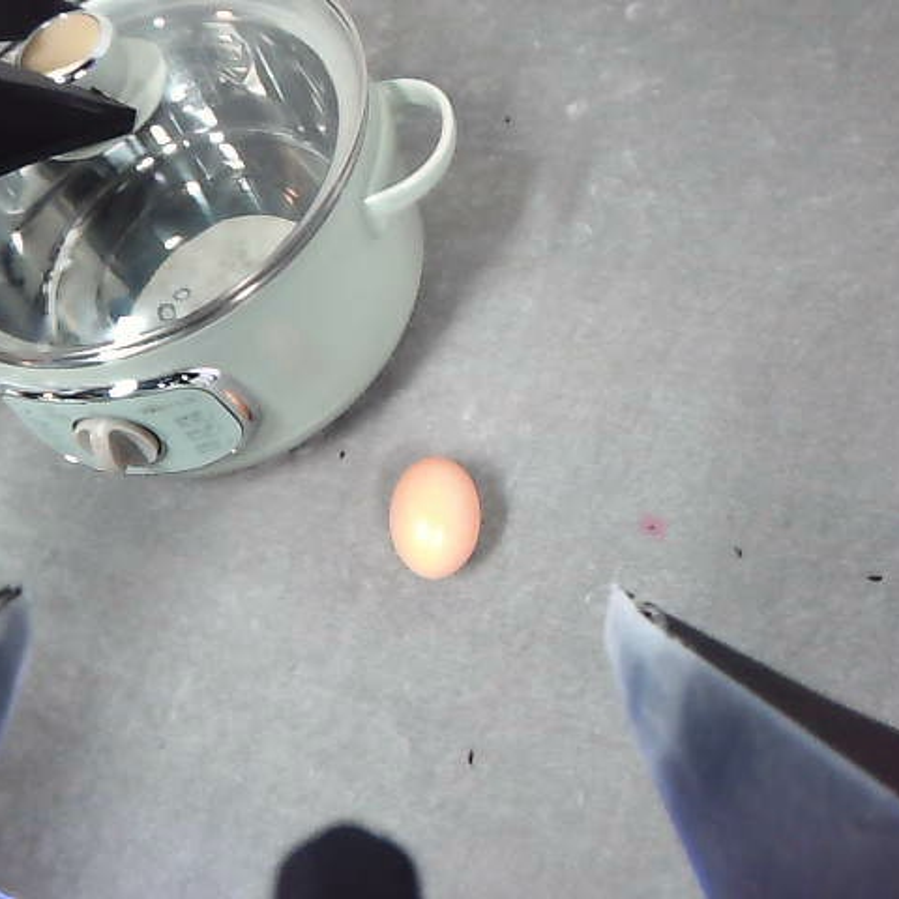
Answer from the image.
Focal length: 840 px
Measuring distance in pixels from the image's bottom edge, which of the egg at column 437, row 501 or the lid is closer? the egg
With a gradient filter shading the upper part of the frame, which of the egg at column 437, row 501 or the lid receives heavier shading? the lid
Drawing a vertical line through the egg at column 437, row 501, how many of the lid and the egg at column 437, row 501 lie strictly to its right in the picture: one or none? none
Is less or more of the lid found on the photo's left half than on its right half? more
